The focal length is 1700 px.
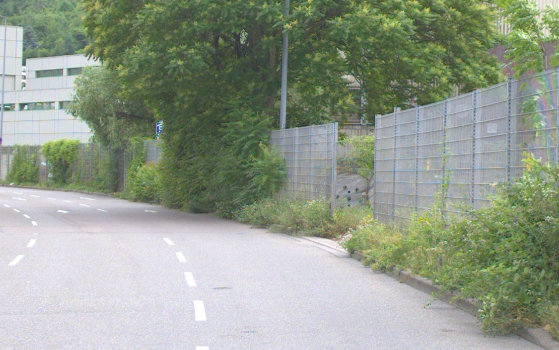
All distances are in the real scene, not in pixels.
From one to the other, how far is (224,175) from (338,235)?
17416mm

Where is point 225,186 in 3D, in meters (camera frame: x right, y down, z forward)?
(-1.76, 0.36, 55.37)

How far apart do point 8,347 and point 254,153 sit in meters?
34.4

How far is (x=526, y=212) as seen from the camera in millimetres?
17538

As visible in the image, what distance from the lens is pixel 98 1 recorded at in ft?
200

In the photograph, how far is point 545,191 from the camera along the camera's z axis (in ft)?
58.5

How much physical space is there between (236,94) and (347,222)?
15967 mm

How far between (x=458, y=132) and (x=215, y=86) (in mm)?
33990

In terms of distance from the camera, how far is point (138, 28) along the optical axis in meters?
52.3

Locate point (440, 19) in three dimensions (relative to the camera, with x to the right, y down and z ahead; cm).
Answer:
(465, -445, 4905)

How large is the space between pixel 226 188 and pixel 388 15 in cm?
957

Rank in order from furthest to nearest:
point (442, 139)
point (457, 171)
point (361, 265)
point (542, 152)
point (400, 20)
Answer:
point (400, 20), point (361, 265), point (442, 139), point (457, 171), point (542, 152)

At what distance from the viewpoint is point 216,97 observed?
55143 mm

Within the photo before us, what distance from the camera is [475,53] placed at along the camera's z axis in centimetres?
5290

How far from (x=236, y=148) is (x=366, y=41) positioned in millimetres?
5220

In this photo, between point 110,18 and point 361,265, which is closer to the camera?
point 361,265

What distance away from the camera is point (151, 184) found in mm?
73257

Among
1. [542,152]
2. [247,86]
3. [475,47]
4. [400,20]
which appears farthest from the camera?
[247,86]

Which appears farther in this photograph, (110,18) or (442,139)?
(110,18)

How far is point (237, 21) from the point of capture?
55.0 m

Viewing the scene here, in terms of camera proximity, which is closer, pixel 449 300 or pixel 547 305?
pixel 547 305

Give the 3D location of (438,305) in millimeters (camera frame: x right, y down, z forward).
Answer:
(1935, 1573, 20672)

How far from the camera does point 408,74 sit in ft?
188
